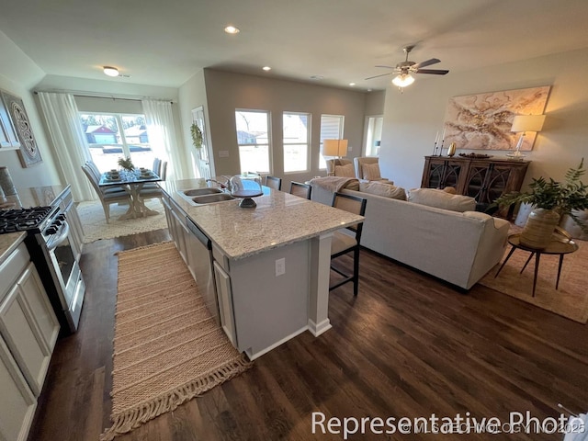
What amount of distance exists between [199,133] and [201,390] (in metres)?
4.70

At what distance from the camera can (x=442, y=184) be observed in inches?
189

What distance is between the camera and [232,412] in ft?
4.24

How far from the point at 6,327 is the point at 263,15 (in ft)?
10.3

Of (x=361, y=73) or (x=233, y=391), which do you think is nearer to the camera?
(x=233, y=391)

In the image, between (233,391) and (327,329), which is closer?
(233,391)

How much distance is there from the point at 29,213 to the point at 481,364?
3.42m

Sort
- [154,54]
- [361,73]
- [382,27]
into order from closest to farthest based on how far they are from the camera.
[382,27]
[154,54]
[361,73]

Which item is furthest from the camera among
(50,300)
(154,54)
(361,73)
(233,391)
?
(361,73)

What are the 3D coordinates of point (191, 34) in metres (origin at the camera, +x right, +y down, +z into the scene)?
(-1.24, -2.25, 2.80)

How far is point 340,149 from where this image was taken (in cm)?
524

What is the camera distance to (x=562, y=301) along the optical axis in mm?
2100

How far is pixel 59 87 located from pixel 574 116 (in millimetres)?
9155

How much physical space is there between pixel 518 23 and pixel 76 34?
5.06 m

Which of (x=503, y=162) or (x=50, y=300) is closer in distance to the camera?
(x=50, y=300)

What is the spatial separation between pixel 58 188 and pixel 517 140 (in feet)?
22.7

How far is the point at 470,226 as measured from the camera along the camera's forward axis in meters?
2.02

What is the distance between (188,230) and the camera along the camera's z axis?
6.33ft

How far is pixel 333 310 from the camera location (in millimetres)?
2023

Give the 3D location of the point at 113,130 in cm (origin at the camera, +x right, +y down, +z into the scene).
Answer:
(-428, -212, 550)

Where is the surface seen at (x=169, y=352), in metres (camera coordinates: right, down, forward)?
(-0.88, 0.93, 1.64)

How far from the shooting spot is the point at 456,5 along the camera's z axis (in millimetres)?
2244

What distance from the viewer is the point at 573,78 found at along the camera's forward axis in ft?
11.3
